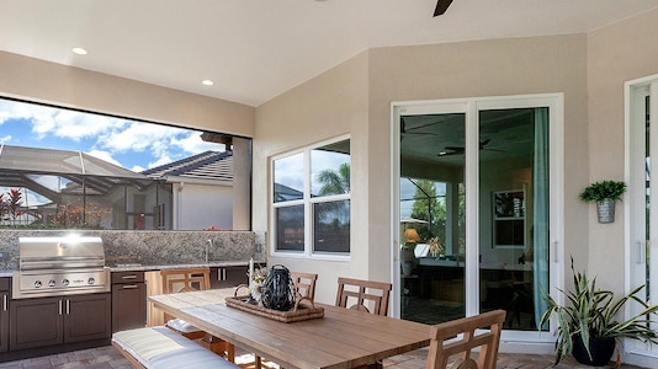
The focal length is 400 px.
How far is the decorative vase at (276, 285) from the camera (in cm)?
244.5
